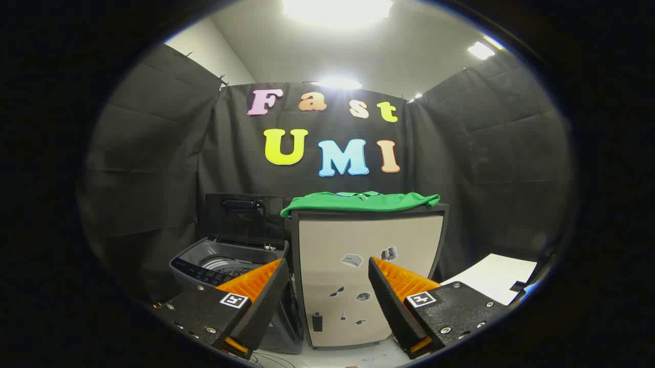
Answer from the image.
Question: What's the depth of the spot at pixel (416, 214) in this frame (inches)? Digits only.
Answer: 13.9

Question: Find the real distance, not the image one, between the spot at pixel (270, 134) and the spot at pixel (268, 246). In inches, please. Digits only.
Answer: 36.1

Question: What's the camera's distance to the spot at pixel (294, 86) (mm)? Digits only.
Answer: 1165

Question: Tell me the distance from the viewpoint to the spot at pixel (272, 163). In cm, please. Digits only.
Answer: 108.9

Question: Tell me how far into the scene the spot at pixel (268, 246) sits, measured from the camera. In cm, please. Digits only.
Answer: 55.9

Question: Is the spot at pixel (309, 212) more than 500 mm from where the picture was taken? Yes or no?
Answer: No

